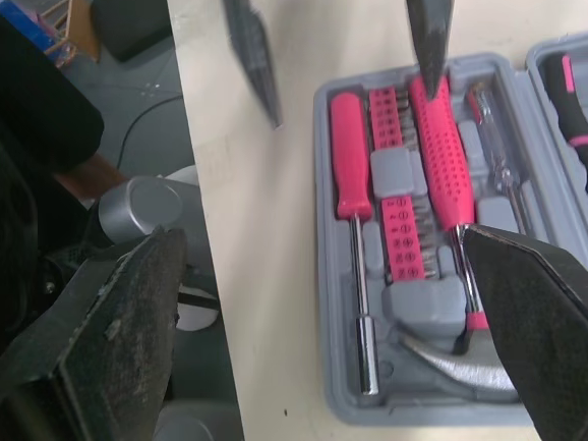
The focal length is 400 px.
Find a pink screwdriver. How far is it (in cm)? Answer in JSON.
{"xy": [346, 124], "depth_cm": 23.7}
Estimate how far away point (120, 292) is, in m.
0.065
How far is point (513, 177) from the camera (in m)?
0.207
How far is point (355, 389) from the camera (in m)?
0.182
